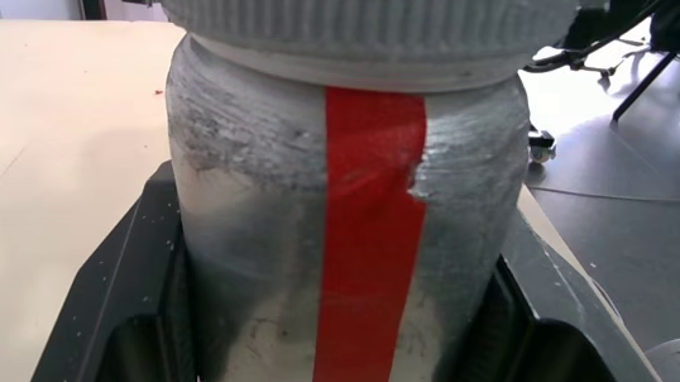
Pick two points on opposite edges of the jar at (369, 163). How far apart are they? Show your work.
Real size: about 4.3 cm
Opposite edges: (172, 163), (526, 163)
Apparent size = 526 - 172 = 354 px
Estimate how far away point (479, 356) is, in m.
0.064
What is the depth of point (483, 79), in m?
0.054
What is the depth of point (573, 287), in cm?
6.0
